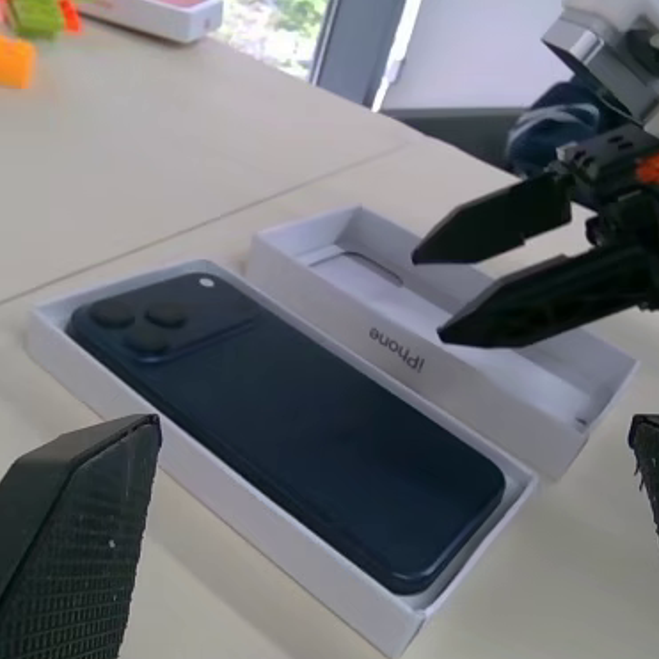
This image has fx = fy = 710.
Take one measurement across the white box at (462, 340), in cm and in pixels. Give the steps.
Real size ≈ 18.7 cm
Edges: (277, 228), (597, 422)
Apparent size = √((597 - 277)² + (422 - 228)²) = 374 px
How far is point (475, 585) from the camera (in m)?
0.237
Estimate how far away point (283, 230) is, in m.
0.366
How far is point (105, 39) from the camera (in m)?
0.617
